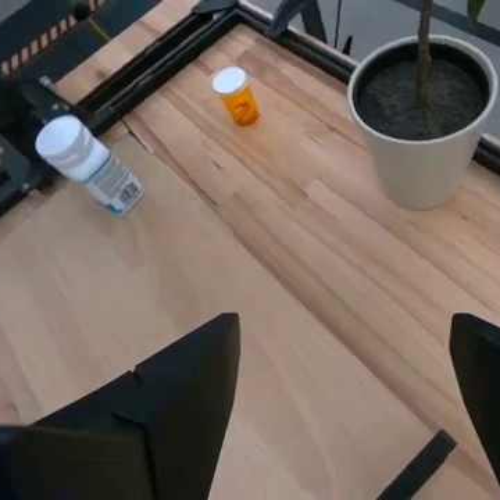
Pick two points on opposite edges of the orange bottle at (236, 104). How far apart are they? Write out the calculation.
Actual span ≈ 7.8 cm
Endpoints: (225, 68), (244, 126)
Apparent span = sqrt((244 - 225)^2 + (126 - 68)^2) = 61 px
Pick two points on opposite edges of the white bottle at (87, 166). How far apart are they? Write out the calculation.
Actual span ≈ 3.5 cm
Endpoints: (75, 179), (106, 148)
Apparent span = sqrt((106 - 75)^2 + (179 - 148)^2) = 44 px
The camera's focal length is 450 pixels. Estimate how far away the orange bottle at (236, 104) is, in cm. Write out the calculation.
Depth = focal length * actual span / apparent span = 450 * 7.8 / 61 = 57.5 cm
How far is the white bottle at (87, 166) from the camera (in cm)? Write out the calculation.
Depth = focal length * actual span / apparent span = 450 * 3.5 / 44 = 35.8 cm
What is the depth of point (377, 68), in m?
0.443
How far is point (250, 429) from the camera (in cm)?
29.5
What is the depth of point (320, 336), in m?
0.311
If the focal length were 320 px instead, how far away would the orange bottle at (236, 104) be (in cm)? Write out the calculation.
Depth = focal length * actual span / apparent span = 320 * 7.8 / 61 = 40.9 cm
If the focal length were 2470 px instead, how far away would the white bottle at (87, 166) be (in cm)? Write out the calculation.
Depth = focal length * actual span / apparent span = 2470 * 3.5 / 44 = 196.5 cm
